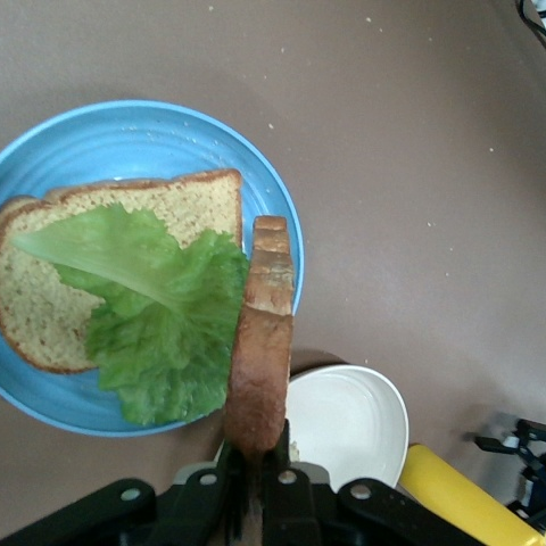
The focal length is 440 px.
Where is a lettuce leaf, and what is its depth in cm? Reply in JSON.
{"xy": [159, 340], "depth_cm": 24.6}
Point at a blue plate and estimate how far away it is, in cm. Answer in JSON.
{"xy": [118, 139], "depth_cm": 24.2}
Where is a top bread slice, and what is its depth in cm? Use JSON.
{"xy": [40, 313], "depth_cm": 23.1}
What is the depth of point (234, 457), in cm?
13.2
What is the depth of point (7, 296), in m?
0.220
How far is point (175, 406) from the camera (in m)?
0.272
